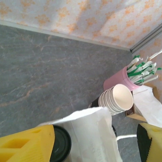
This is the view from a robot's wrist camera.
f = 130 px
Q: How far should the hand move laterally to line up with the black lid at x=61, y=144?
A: Probably 74 millimeters left.
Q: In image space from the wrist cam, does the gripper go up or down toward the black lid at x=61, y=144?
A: That's a move down.
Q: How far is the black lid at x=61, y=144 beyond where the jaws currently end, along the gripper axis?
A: Something like 135 millimeters.
